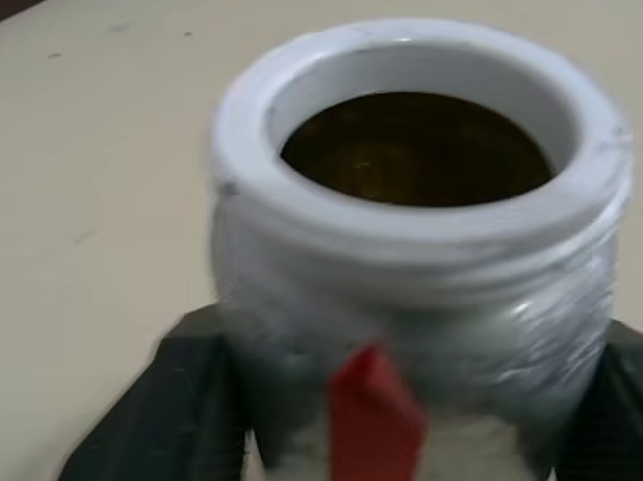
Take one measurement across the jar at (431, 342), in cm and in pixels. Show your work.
Actual size ~ 3.9 cm
Opposite edges: (228, 339), (601, 345)
Size in pixels = sqrt((601 - 228)**2 + (345 - 339)**2) = 373 px
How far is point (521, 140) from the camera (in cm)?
7.6
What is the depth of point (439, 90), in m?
0.077
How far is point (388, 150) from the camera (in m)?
0.083
